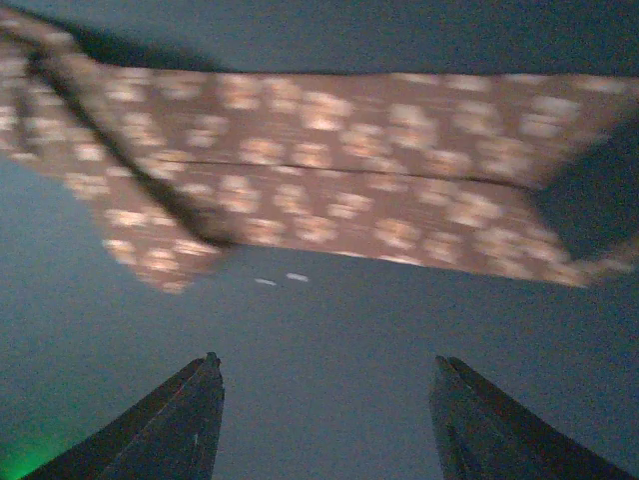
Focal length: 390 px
### How far into the scene is the spot at (29,112), counting from the camera, in centimeters? Tell me briefly.
Around 14.9 cm.

### Find the distance between the spot at (190,395) and the spot at (37,363). (in centimeters) Answer in a sentence.
The distance is about 18.8 cm.

### Please report how much more distance separates the camera from the spot at (88,210) than from the spot at (190,395). (in centimeters) Tell me briefly.
Roughly 9.1 cm.

### need distance the spot at (411,32) to the spot at (29,112)
(in centimeters) Tell me briefly.
Best guess: 14.4 cm.

### Depth estimate for the spot at (37,363), please. (in centimeters) Answer in a sentence.
I'd say 20.9 cm.

### What is the true 3D distance from the spot at (36,440) to the spot at (88,210), in centimeters? Tell me briefly.
Approximately 16.9 cm.

### The spot at (37,268) or the spot at (411,32): which one is farther away from the camera? Answer in a sentence.
It would be the spot at (37,268).

### How far away from the viewer does the spot at (36,440) sit, in centimeters? Tell me briefly.
Depth: 23.6 cm.

